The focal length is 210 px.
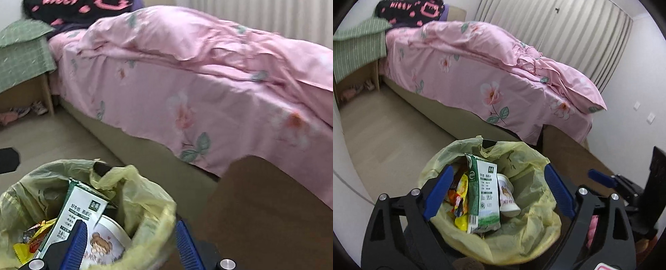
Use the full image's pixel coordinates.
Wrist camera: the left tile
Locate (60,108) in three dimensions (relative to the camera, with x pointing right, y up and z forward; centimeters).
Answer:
(-86.9, 25.0, 158.3)

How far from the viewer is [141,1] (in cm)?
180.4

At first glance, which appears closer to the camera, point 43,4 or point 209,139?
point 209,139

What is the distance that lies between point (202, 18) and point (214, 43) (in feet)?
0.456

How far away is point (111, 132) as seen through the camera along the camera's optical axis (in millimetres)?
965

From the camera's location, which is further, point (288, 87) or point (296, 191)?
point (288, 87)

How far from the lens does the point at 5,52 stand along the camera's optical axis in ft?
3.332

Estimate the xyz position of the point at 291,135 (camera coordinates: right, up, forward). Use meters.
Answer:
(0.245, 0.009, 0.357)

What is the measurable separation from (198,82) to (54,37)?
4.083 ft

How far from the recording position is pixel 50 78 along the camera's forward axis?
1.432 metres

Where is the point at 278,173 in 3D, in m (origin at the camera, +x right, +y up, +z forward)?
(0.178, -0.052, 0.291)

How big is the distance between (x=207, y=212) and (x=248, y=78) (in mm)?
343

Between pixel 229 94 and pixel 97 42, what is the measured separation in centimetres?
62.7

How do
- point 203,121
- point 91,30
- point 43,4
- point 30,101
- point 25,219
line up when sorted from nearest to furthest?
point 25,219
point 203,121
point 91,30
point 43,4
point 30,101

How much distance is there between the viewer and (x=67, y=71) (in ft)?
3.847

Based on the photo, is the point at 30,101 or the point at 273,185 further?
the point at 30,101

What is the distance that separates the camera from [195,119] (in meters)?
0.546

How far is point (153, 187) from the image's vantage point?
0.239 m

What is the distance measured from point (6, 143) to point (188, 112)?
1341 mm

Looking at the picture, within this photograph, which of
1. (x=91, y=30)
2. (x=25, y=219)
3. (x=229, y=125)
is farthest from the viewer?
(x=91, y=30)

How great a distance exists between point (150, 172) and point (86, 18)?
1.492 metres

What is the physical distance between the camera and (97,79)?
89.2 cm

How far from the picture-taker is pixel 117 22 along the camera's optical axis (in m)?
0.686
